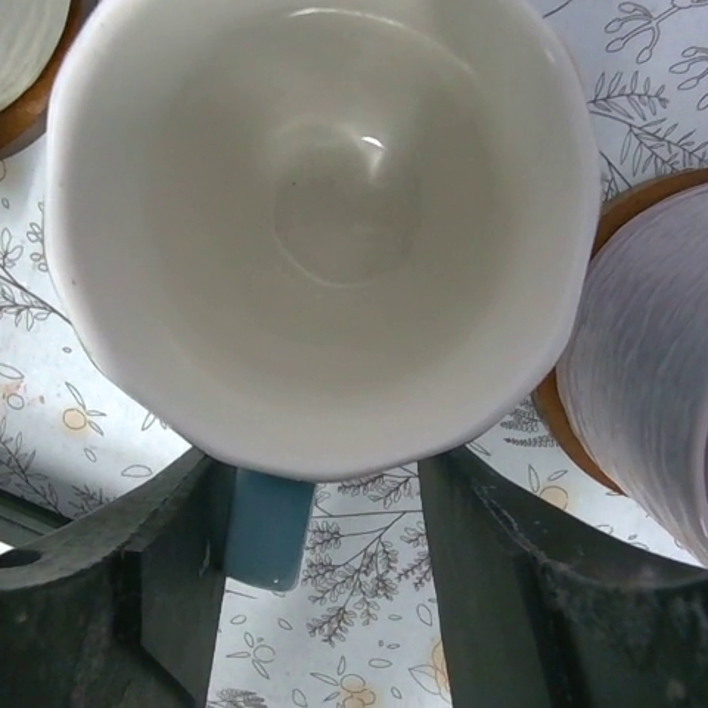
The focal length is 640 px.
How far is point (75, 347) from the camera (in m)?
0.224
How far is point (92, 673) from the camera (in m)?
0.061
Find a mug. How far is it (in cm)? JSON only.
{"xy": [323, 176], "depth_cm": 13.7}
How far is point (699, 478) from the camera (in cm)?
12.2
